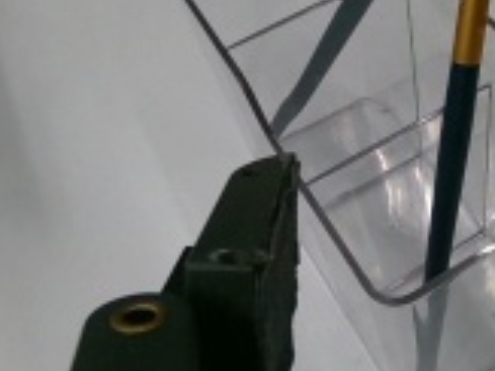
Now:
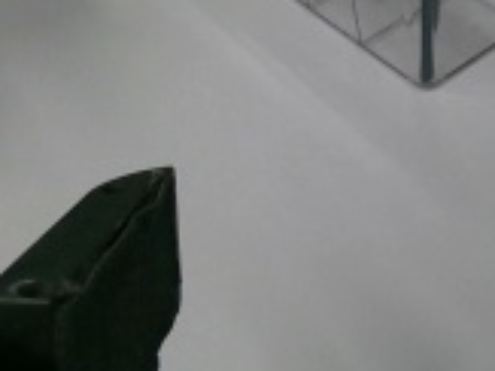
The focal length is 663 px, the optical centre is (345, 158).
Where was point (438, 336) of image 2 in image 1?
out of view
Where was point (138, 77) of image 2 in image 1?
[80, 296]
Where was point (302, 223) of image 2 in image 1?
out of view
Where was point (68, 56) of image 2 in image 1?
[11, 237]
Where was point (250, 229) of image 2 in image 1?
out of view
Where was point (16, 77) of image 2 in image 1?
out of view
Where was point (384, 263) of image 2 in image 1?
out of view
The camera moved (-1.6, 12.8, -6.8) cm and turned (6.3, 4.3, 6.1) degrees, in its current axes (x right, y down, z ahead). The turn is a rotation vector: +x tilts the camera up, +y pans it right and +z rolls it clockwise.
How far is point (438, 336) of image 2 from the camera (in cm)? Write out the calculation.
Same point in image 1: out of view, so can't triangulate
Estimated depth ≈ 19.7 cm
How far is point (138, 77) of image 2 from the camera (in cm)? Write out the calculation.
Same point in image 1: (80, 296)
Lens distortion: small
With the camera's turn undone = (80, 296) rotated by (-6.3, -4.3, -6.1) degrees = (32, 413)
Parallax in y = 413 - 77 = 336 px
Pixels from centre = 413 - 158 = 255 px
Depth = (focal length * move down - pixels from centre * move ahead) / parallax = (663 * 12.8 - 255 * (-6.8)) / 336 = (8486.4 - (-1734)) / 336 = 10220.4 / 336 = 30.4 cm
